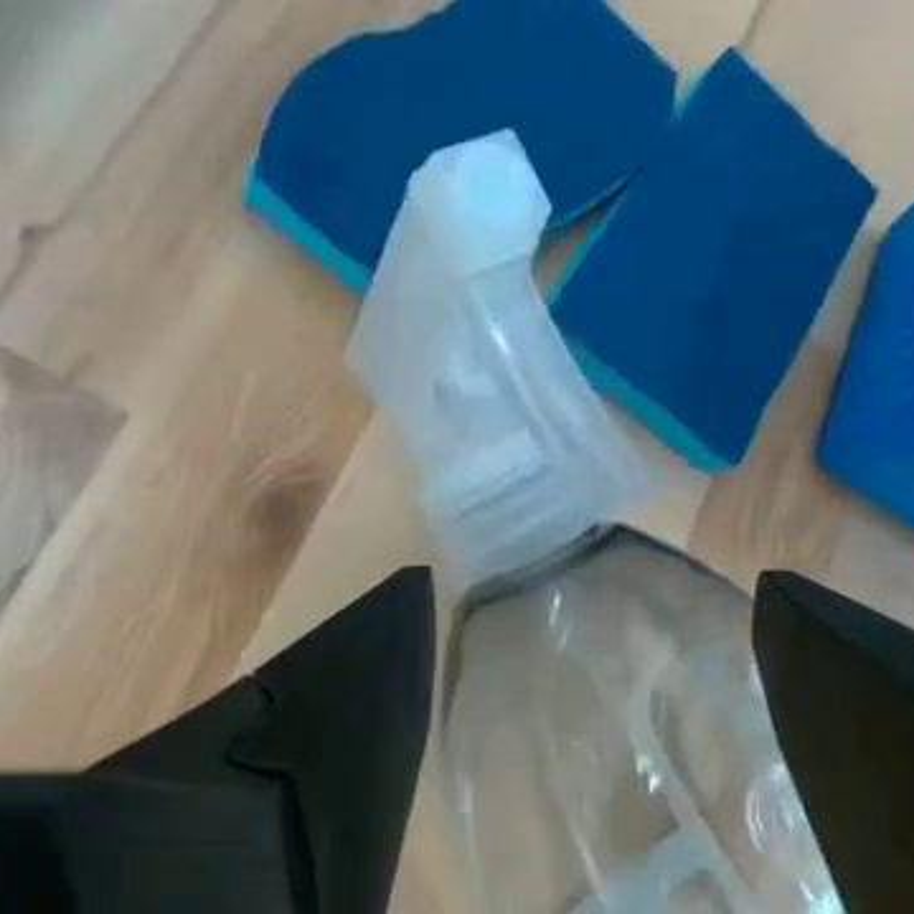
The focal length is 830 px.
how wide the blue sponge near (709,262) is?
Around 6.2 cm, I'd say.

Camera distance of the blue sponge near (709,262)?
Somewhere near 22.1 cm.

